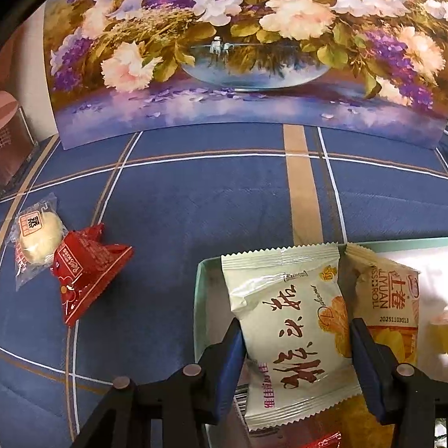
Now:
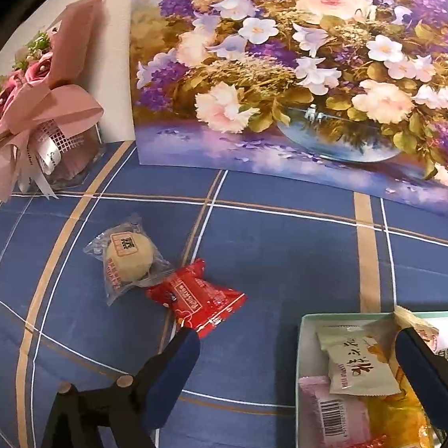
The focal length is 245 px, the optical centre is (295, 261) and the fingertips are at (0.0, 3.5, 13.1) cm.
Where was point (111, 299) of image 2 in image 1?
[19, 283]
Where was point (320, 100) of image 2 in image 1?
[223, 31]
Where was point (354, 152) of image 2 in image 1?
[273, 78]
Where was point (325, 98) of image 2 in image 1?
[229, 27]
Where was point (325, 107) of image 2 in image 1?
[231, 36]
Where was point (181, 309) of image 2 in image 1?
[63, 276]
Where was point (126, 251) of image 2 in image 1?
[31, 230]
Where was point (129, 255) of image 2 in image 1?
[33, 233]
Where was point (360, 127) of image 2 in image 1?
[275, 49]
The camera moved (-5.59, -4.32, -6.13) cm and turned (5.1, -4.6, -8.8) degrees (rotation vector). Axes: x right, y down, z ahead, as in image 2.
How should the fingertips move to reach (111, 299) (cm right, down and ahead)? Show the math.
Match in image 1: (19, 283)
Lens distortion: too large to triangulate
Depth by eye ≈ 18.8 cm
Right of the camera ≈ -18.1 cm
Down from the camera ≈ 3.8 cm
From the fingertips = (right, down, depth) - fingertips = (-18.1, 3.8, 18.8) - (0.0, 3.5, 13.1) = (-18.1, 0.3, 5.7) cm
Would the fingertips close on that exact spot? no
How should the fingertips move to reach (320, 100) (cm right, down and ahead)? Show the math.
Match in image 1: (223, 31)
Lens distortion: too large to triangulate
Depth by eye ≈ 25.4 cm
Right of the camera ≈ 3.0 cm
Down from the camera ≈ -19.9 cm
From the fingertips = (right, down, depth) - fingertips = (3.0, -19.9, 25.4) - (0.0, 3.5, 13.1) = (3.0, -23.4, 12.3) cm
Would the fingertips close on that exact spot? no
